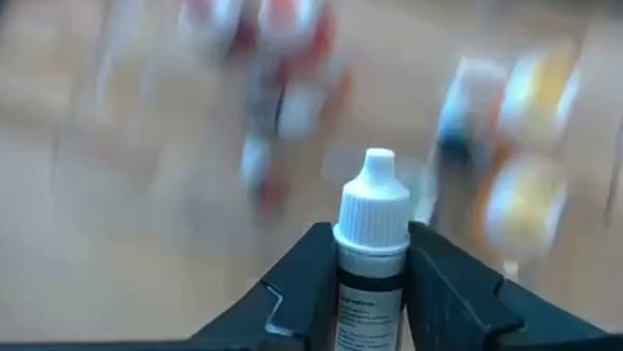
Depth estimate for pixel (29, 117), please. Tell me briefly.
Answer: The camera is 35.7 cm from pixel (29, 117).
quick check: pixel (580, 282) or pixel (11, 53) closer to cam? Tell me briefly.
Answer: The closer one is pixel (580, 282).
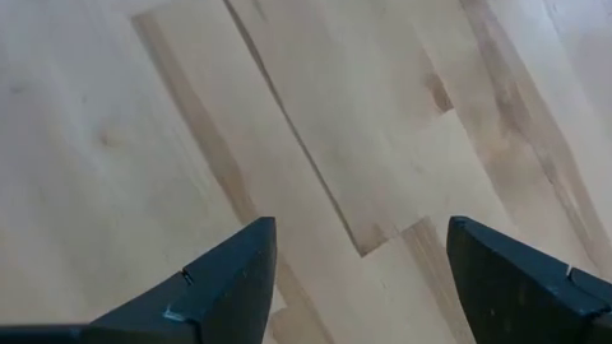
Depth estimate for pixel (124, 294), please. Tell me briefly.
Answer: The camera is 19.1 cm from pixel (124, 294).
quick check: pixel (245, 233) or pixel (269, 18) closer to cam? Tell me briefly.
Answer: The closer one is pixel (245, 233).
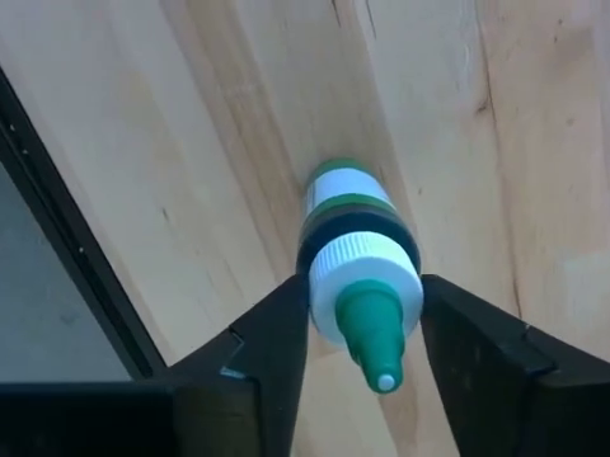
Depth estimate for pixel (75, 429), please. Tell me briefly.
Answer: The camera is 3.5 cm from pixel (75, 429).
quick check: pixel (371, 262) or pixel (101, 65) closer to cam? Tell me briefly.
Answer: The closer one is pixel (371, 262).
